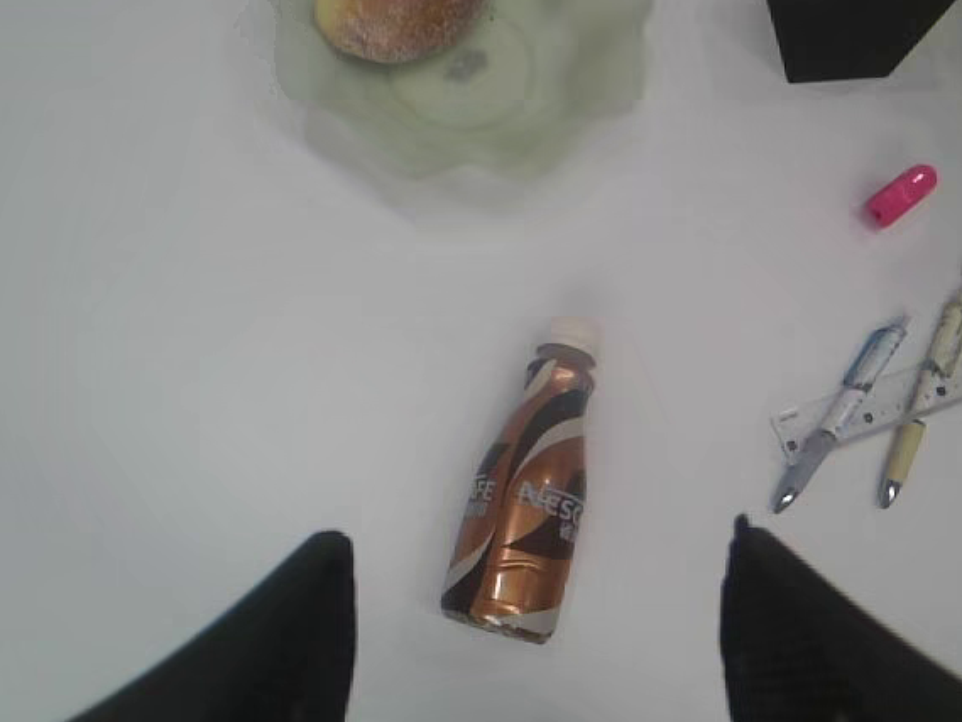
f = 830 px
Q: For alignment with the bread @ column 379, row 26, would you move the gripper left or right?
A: Left
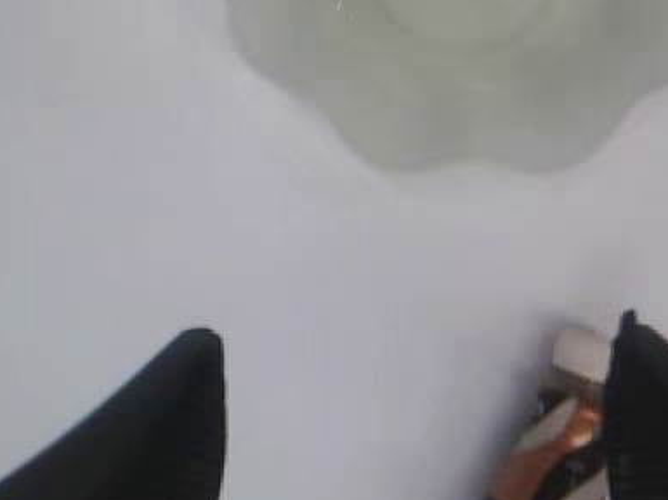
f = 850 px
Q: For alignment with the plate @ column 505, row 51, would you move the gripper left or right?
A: Right
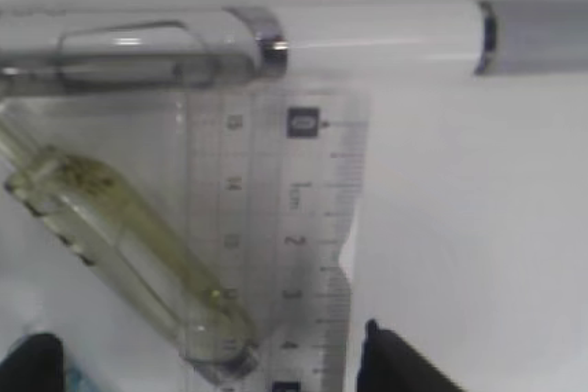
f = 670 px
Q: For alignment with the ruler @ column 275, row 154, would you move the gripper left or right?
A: Right
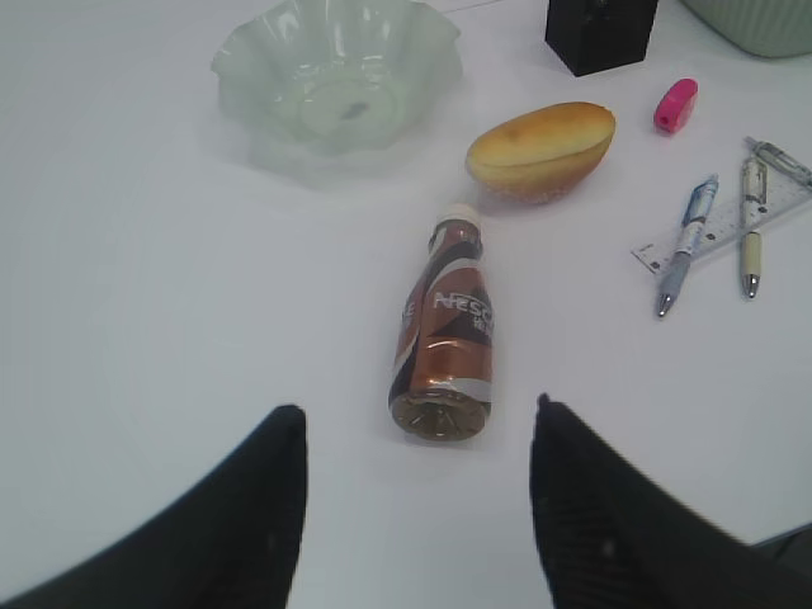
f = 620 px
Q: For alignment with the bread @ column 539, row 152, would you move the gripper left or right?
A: Right
